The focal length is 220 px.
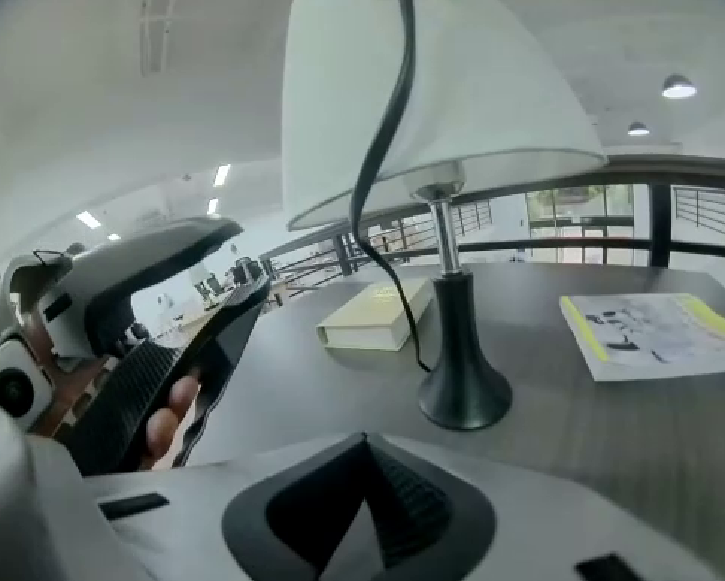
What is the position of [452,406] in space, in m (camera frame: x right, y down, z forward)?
(0.086, 0.109, 0.186)

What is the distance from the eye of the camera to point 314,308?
0.674 meters

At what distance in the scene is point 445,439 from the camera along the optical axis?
0.565 ft

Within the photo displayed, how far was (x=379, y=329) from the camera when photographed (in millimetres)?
343

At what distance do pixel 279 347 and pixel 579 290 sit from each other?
631 mm

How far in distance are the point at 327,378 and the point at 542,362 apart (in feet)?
0.961

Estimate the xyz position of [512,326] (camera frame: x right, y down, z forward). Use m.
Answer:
(0.232, 0.051, 0.305)

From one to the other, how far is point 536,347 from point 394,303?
238 mm

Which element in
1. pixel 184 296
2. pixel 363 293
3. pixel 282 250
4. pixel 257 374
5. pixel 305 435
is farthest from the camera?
pixel 184 296

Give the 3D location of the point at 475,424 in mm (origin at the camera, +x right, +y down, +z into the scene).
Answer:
(106, 124, 174)

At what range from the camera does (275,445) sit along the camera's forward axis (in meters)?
0.216

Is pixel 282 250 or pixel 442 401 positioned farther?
pixel 282 250

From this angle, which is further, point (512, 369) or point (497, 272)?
point (497, 272)

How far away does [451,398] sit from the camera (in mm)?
189

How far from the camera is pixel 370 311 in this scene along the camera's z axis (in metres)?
0.400

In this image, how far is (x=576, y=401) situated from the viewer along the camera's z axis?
151mm

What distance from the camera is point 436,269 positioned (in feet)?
2.408

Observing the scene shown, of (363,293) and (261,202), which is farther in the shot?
(261,202)

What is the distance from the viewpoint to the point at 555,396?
16.7cm

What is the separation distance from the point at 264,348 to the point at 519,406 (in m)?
0.495

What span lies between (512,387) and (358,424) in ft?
0.573

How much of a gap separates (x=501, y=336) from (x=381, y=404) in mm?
201

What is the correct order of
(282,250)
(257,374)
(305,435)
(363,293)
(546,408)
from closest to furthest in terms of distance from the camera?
(546,408) < (305,435) < (257,374) < (363,293) < (282,250)
